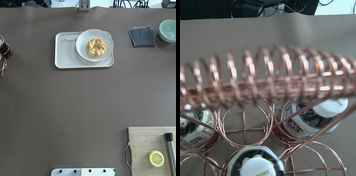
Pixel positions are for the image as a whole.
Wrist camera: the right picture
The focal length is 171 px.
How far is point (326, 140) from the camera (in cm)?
36.3
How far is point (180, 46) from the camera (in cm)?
45.5
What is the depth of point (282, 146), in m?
0.35
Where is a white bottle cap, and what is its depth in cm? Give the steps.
Position in the image: (256, 166)
Opposite edges: (242, 165), (273, 165)
Apparent size = 273 − 242 = 31 px
True size ≈ 2.9 cm
Distance from the camera = focal length × true size / apparent size = 171 × 2.9 / 31 = 16.0 cm
